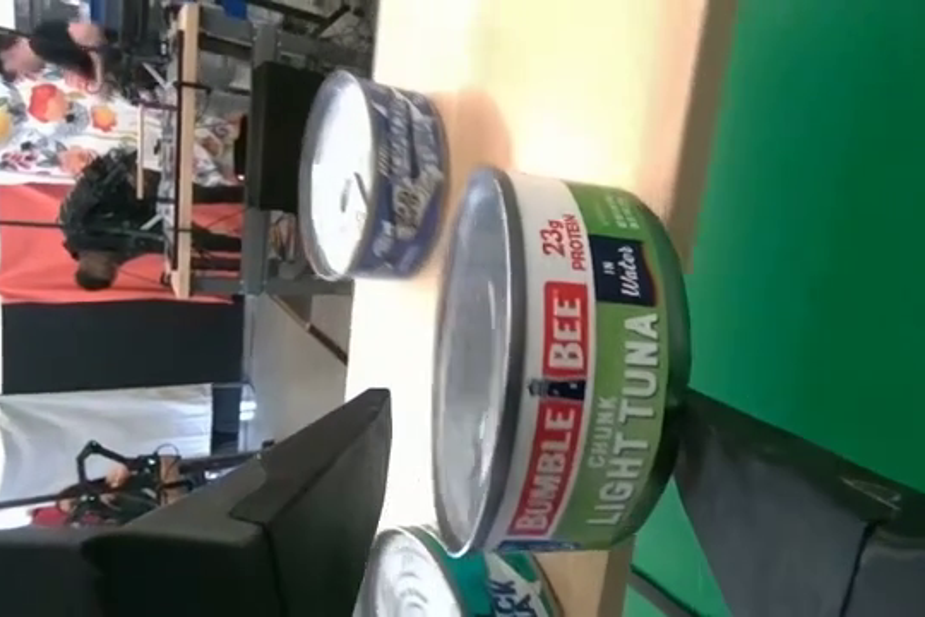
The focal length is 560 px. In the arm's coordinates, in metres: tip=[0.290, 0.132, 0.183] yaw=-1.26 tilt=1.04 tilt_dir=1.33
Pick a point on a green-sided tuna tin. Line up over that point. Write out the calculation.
Green-sided tuna tin: pixel (560, 367)
Where the gripper would land: (907, 393)
Offset right in the image ≈ 0.018 m, ignoring height (the point only appears left of the landing spot because of the viewpoint)
Offset up in the image ≈ 0.008 m
Image right, in the arm's axes = (cos(yaw), sin(yaw)) = (cos(-1.26), sin(-1.26)) = (0.306, -0.952)
Image up, in the arm's axes = (-sin(yaw), cos(yaw)) = (0.952, 0.306)
Move = offset right × image right + offset up × image up = 0.018 × (0.306, -0.952) + 0.008 × (0.952, 0.306) = (0.013, -0.015) m
New position = tip + move = (0.290, 0.132) + (0.013, -0.015) = (0.303, 0.117) m
Length of the move = √(0.013² + (-0.015)²) = 0.01985 m
Lined up to begin with (within 0.02 m)? 0.01985 < 0.02, so yes
